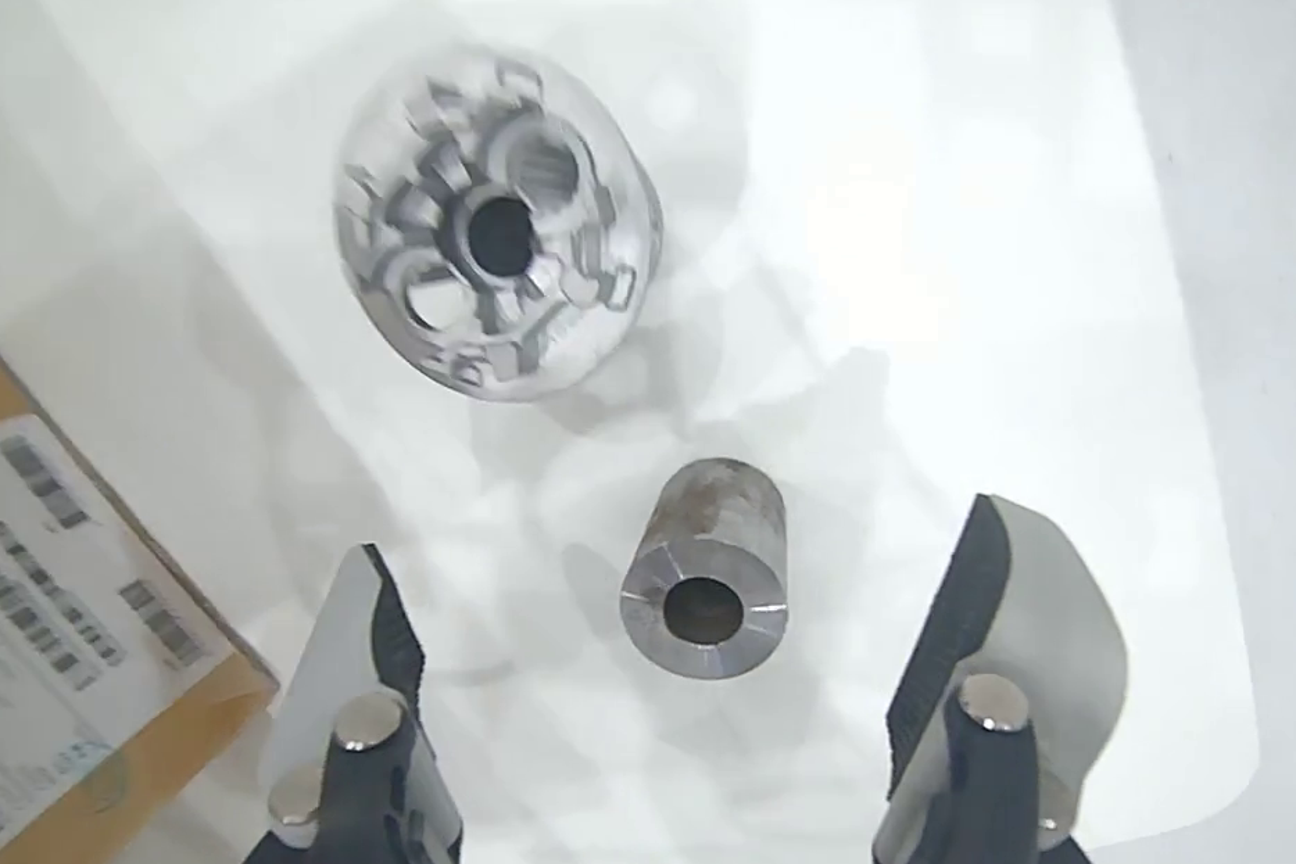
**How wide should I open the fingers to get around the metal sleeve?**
Width-wise, the metal sleeve comes in at 3.5 cm.

